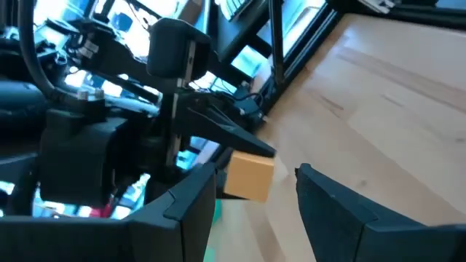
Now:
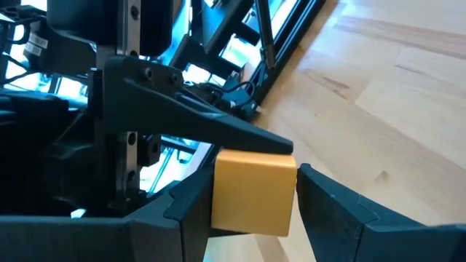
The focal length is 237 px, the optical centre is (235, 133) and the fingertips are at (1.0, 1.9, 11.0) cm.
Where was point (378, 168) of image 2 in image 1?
[357, 177]
